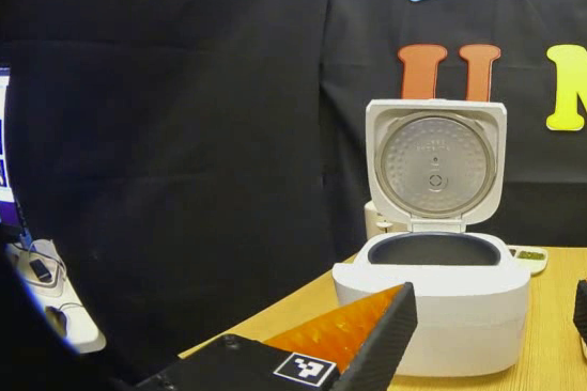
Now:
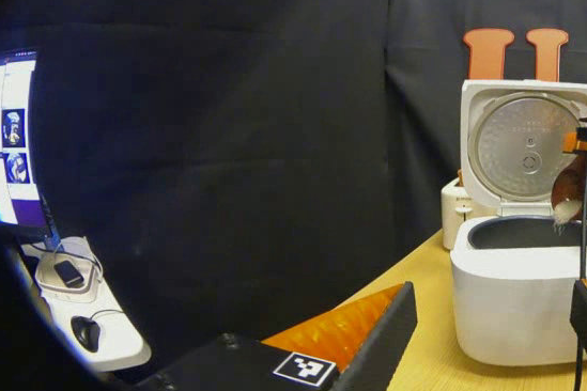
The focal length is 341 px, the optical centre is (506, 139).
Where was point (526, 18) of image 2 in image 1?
[460, 34]
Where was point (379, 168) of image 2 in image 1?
[315, 182]
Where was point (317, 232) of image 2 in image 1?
[256, 244]
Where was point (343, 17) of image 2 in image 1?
[281, 33]
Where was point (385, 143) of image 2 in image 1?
[321, 158]
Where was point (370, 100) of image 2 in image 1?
[306, 116]
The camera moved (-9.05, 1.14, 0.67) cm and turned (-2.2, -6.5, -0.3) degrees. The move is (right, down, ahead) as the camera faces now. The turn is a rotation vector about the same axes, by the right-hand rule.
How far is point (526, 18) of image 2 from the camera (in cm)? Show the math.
Same point in image 1: (460, 34)
Lens distortion: too large to triangulate
Depth ≈ 97.6 cm
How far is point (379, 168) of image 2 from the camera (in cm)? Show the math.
Same point in image 1: (315, 182)
Lens distortion: too large to triangulate
Depth ≈ 97.1 cm
